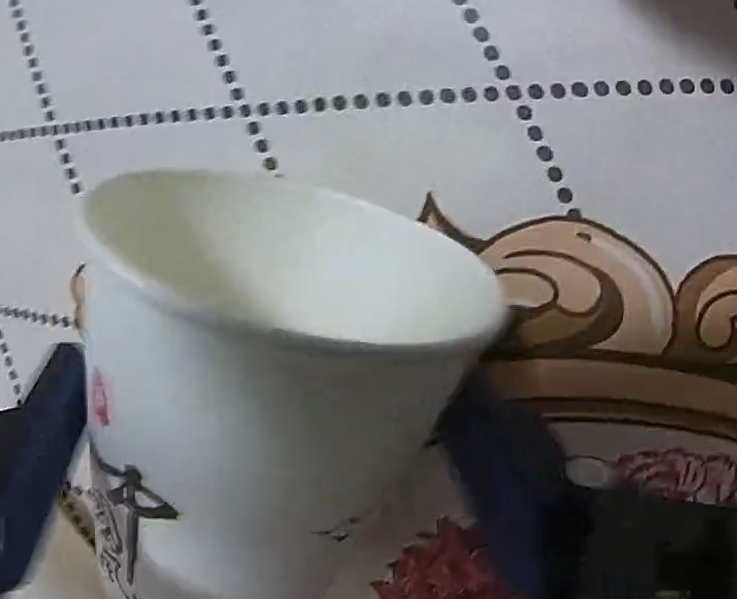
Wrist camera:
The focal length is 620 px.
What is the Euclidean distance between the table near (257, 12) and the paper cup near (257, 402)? 103 millimetres
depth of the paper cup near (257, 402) 80 millimetres
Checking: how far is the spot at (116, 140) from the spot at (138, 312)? 98 millimetres
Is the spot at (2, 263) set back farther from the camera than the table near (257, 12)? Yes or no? yes
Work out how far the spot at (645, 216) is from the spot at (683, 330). 27 millimetres
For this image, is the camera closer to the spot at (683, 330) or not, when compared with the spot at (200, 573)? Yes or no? no
